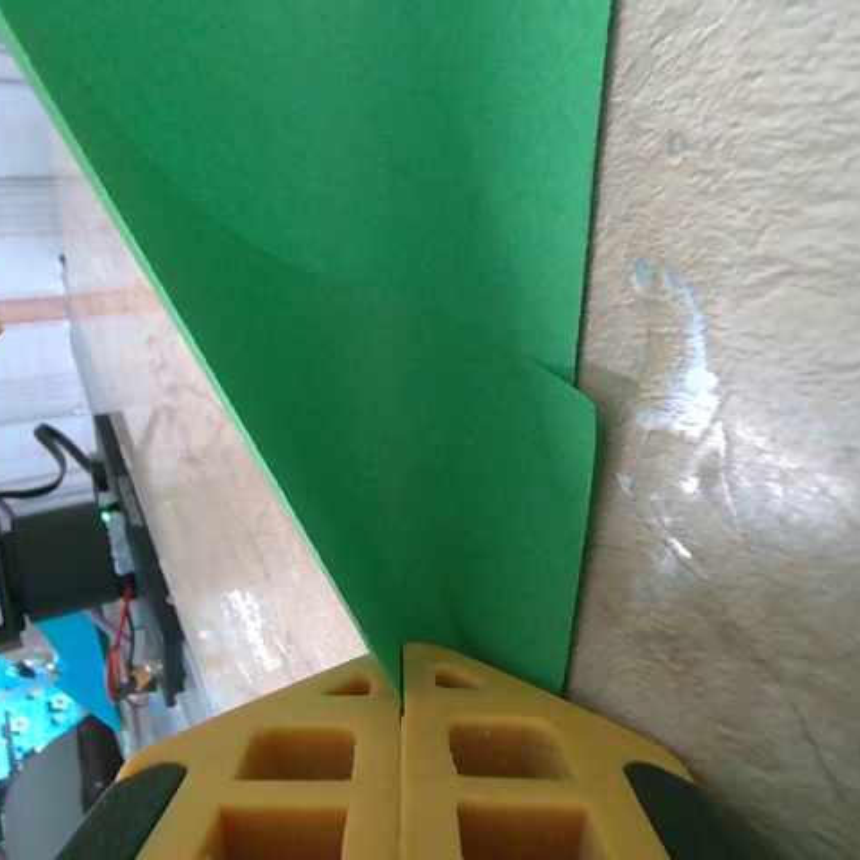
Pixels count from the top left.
How far apart are the jaw tips and the green paper sheet at (x=344, y=187) in centimeters? No need to be exact. 6 cm
